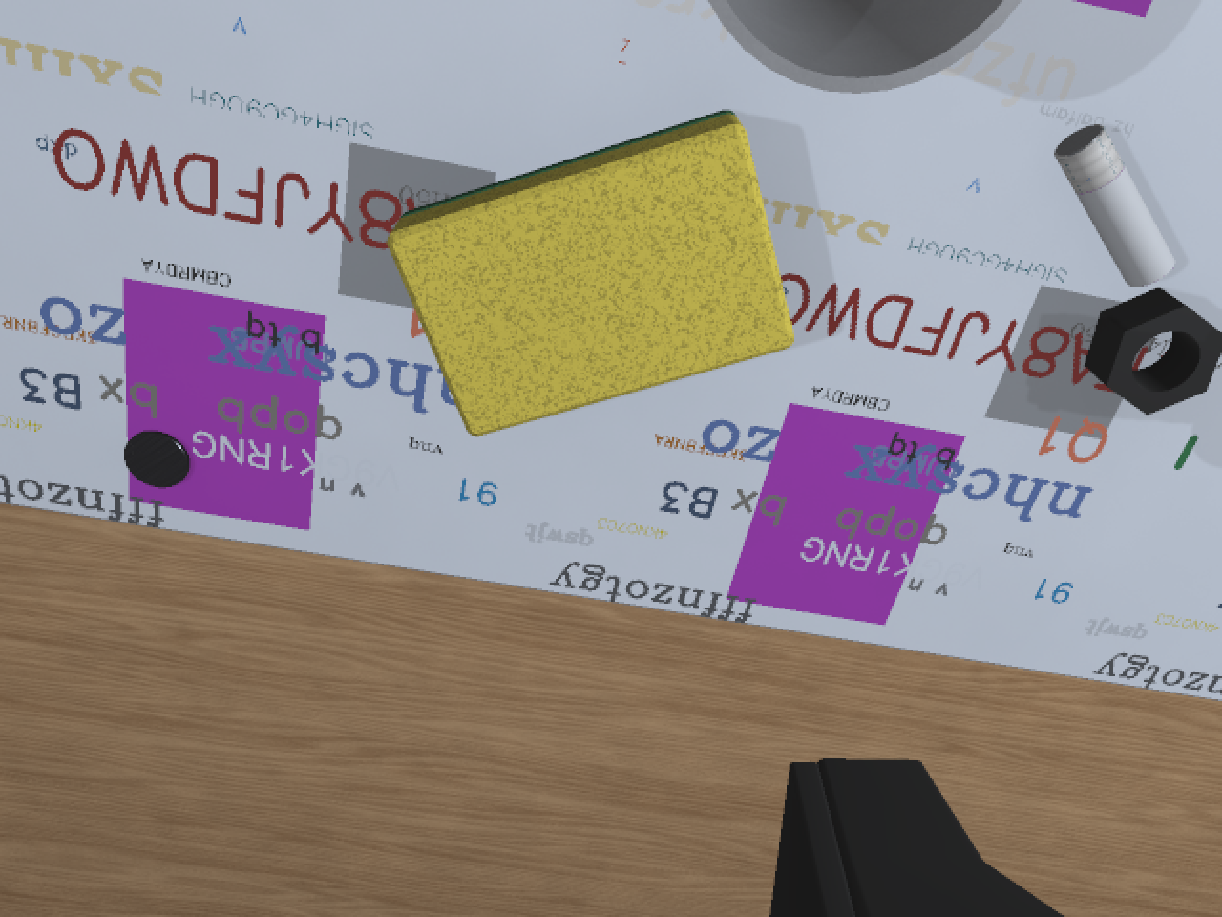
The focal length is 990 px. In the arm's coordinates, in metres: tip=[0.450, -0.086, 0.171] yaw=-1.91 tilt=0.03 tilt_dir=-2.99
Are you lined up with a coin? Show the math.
Coin: at (157, 459)
Going straight down, the gripper lands at: (514, 212)
Error right in the image ≈ -0.126 m
Error up in the image ≈ -0.092 m
Image right, in the arm's axes = (cos(yaw), sin(yaw)) = (cos(-1.91), sin(-1.91)) = (-0.333, -0.943)
Image up, in the arm's axes = (-sin(yaw), cos(yaw)) = (0.943, -0.333)
Move = error right × image right + error up × image up = -0.126 × (-0.333, -0.943) + (-0.092) × (0.943, -0.333) = (-0.045, 0.149) m
Goal = tip + move = (0.450, -0.086) + (-0.045, 0.149) = (0.405, 0.063) m
Distance to move = √((-0.045)² + 0.149²) = 0.156 m
Lined up (within 0.02 m)? 0.156 ≥ 0.02, so no
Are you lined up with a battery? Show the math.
Battery: at (1114, 205)
Going straight down, the gripper lands at: (514, 212)
Error right in the image ≈ 0.172 m
Error up in the image ≈ 0.001 m
Image right, in the arm's axes = (cos(yaw), sin(yaw)) = (cos(-1.91), sin(-1.91)) = (-0.333, -0.943)
Image up, in the arm's axes = (-sin(yaw), cos(yaw)) = (0.943, -0.333)
Move = error right × image right + error up × image up = 0.172 × (-0.333, -0.943) + 0.001 × (0.943, -0.333) = (-0.056, -0.163) m
Goal = tip + move = (0.450, -0.086) + (-0.056, -0.163) = (0.394, -0.249) m
Distance to move = √((-0.056)² + (-0.163)²) = 0.172 m
Lined up (within 0.02 m)? 0.172 ≥ 0.02, so no
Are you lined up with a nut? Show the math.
Nut: at (1167, 373)
Going straight down, the gripper lands at: (514, 212)
Error right in the image ≈ 0.207 m
Error up in the image ≈ -0.053 m
Image right, in the arm's axes = (cos(yaw), sin(yaw)) = (cos(-1.91), sin(-1.91)) = (-0.333, -0.943)
Image up, in the arm's axes = (-sin(yaw), cos(yaw)) = (0.943, -0.333)
Move = error right × image right + error up × image up = 0.207 × (-0.333, -0.943) + (-0.053) × (0.943, -0.333) = (-0.119, -0.178) m
Goal = tip + move = (0.450, -0.086) + (-0.119, -0.178) = (0.331, -0.264) m
Distance to move = √((-0.119)² + (-0.178)²) = 0.214 m
Lined up (within 0.02 m)? 0.214 ≥ 0.02, so no
